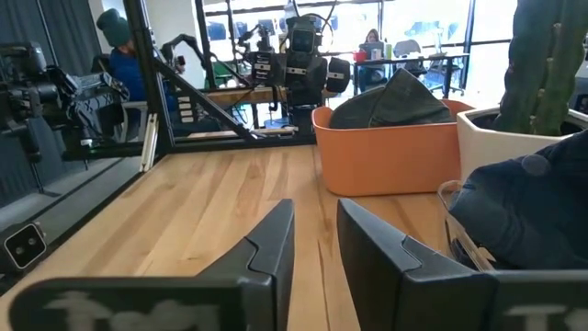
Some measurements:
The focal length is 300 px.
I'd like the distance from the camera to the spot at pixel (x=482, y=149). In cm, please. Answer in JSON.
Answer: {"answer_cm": 33.3}
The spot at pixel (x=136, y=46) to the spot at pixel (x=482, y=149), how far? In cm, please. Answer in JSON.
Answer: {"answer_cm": 72.0}
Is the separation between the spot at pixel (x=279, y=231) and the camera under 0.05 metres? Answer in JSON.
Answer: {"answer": false}
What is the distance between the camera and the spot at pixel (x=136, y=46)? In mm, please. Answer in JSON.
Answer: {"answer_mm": 683}
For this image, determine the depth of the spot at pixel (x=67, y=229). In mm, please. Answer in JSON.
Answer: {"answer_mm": 457}
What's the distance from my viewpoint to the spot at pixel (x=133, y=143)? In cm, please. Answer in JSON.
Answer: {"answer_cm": 80.1}
